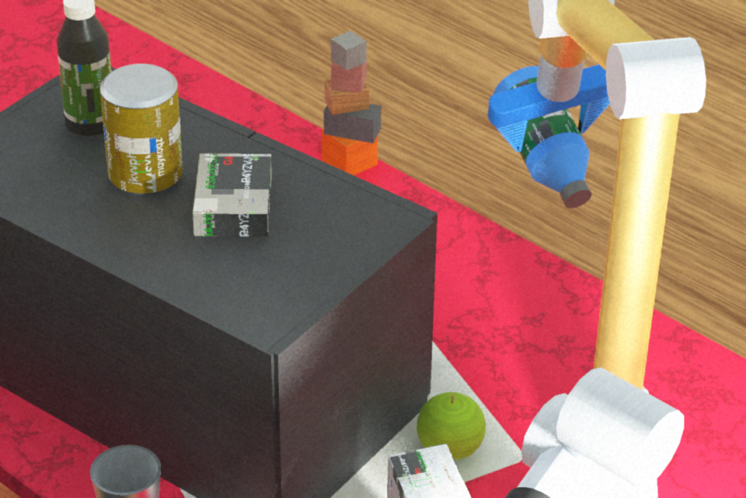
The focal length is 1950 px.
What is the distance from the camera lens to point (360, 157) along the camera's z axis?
233.7 cm

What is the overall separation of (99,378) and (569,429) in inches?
22.99

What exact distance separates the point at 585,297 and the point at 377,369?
14.27 inches

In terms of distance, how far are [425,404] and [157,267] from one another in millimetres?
320

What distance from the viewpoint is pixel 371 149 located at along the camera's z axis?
234.3cm

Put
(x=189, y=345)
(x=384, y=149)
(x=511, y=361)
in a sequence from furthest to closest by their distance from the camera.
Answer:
(x=384, y=149), (x=511, y=361), (x=189, y=345)

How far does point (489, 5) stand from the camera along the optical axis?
3830 mm

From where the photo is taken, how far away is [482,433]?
76.73 inches

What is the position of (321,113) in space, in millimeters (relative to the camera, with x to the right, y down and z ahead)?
(-94, -245, 3530)

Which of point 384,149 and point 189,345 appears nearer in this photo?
point 189,345

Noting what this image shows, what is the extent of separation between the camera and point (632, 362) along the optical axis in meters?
1.803

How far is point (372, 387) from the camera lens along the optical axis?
75.25 inches

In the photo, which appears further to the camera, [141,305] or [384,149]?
[384,149]

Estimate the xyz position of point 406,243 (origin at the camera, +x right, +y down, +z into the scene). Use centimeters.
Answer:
(3.2, -0.6, 185.6)

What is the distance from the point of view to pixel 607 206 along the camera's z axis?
10.903 ft

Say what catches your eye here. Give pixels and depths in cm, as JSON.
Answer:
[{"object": "block", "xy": [348, 50], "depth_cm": 224.2}]

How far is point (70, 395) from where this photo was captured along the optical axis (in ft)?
6.474

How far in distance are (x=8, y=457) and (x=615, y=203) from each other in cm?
68.4
